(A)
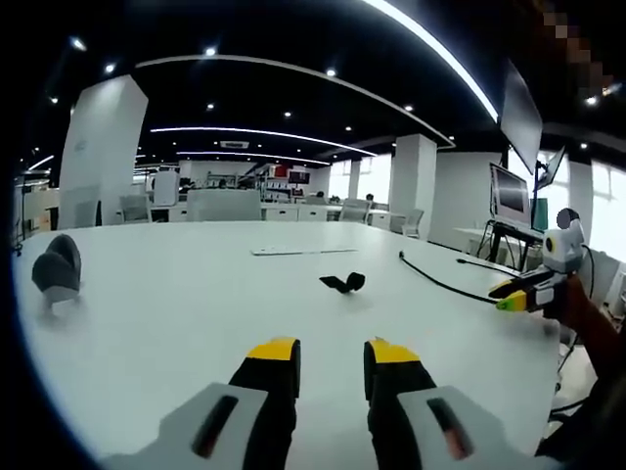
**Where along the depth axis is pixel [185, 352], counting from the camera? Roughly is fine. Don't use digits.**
six inches

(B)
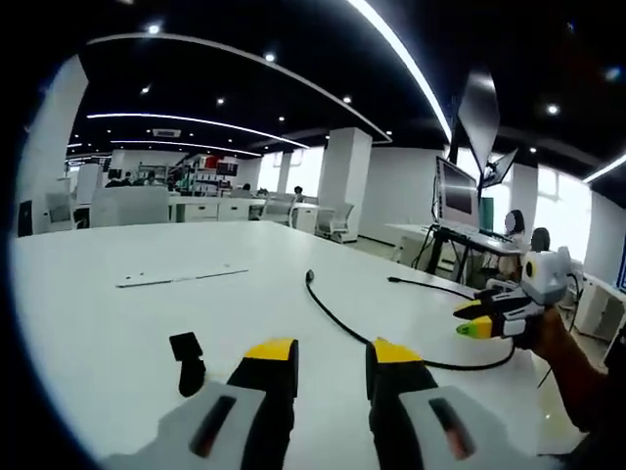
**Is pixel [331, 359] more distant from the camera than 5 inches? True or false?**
true

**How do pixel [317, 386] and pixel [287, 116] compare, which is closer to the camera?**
pixel [317, 386]

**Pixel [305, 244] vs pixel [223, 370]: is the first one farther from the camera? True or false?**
true

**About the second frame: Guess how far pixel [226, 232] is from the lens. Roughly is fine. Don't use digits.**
twenty-nine inches

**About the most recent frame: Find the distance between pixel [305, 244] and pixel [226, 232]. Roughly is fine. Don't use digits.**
twelve inches

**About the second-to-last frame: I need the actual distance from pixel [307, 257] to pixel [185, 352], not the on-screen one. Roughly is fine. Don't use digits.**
fifteen inches

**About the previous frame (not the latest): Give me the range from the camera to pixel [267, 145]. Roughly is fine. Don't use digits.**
two hundred twenty-nine inches

